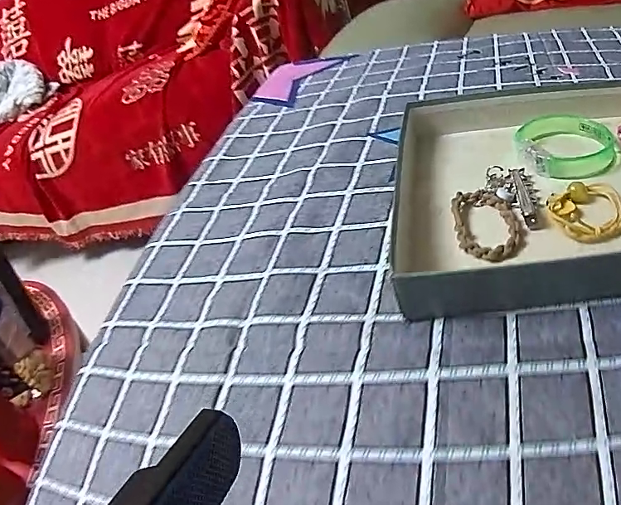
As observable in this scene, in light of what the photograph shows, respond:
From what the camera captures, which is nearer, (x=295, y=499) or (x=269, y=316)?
(x=295, y=499)

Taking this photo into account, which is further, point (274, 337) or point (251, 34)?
point (251, 34)

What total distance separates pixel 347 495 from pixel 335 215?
0.705ft

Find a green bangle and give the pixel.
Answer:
(566, 147)

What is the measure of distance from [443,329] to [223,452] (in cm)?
18.4

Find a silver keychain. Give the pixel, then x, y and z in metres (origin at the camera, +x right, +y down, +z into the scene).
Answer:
[516, 192], at (0.135, -0.040, 0.316)

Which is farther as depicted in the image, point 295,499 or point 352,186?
point 352,186

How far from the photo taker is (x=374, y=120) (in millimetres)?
485

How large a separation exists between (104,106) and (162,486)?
1.430m

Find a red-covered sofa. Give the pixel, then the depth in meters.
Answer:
(129, 33), 1.699 meters

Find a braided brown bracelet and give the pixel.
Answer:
(487, 225)

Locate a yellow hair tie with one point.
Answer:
(589,211)

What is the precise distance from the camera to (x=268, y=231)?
38.9 cm

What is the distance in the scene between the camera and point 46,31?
1808 mm

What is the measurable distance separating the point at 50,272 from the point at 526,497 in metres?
1.816

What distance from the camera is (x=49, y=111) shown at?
1.538 meters

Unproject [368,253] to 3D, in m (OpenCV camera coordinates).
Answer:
(0.038, 0.001, 0.334)

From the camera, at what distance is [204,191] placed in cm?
47.2

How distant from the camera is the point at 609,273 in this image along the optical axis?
228 mm

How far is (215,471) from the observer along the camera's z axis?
101 millimetres

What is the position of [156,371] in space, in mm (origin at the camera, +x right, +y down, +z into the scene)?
(-102, 73, 314)

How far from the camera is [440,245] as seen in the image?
1.026 ft

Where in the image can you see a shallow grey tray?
(610, 278)
